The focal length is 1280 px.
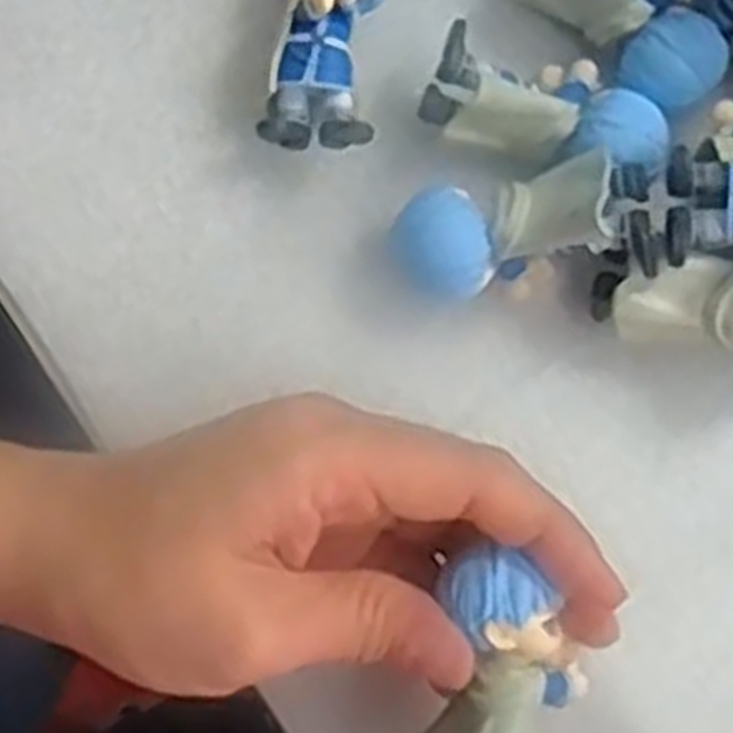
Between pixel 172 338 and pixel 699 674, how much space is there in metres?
0.155

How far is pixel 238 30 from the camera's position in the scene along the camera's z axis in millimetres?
344

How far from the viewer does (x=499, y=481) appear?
27.3cm

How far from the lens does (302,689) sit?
322 millimetres

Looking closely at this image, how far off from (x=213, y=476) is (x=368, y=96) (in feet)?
0.415

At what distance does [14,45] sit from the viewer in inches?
13.19

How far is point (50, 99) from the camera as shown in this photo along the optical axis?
33.3 centimetres

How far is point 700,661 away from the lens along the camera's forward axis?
1.091 feet

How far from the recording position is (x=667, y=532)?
337mm

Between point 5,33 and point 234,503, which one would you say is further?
point 5,33

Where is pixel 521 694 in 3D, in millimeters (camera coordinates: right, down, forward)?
(32, 69, 282)

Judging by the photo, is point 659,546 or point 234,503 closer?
point 234,503

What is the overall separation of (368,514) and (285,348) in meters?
0.072

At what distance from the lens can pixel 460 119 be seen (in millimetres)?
327

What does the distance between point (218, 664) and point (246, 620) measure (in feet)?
0.036

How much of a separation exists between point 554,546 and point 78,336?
13.2cm

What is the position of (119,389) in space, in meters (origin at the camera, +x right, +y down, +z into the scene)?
(-0.063, 0.006, 0.328)

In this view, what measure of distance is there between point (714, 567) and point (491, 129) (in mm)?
124

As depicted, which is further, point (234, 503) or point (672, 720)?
point (672, 720)

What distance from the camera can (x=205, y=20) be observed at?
13.49 inches

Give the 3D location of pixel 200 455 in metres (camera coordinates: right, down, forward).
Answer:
(-0.035, 0.019, 0.274)
